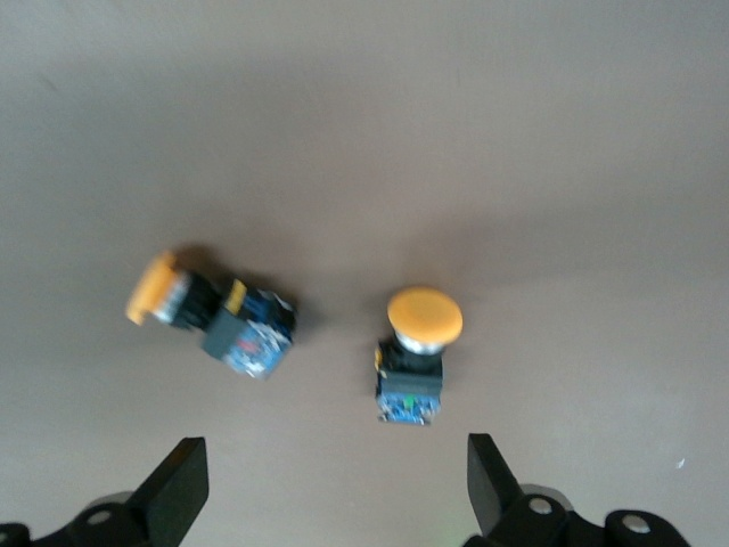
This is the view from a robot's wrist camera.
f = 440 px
(1) The yellow-capped button at <424, 313> is on the left or the right of the end effector?
Solution: right
(2) how far to strafe and how far to raise or lower to aim at the orange-yellow cap at <157, 278>
Use millimeters. No need to be exact.
Solution: left: 92; up: 58
(3) Tell me whether the jaws would still fall short of the yellow-capped button at <424, 313> once pushed 110mm along their axis. Answer yes or no.
Solution: No
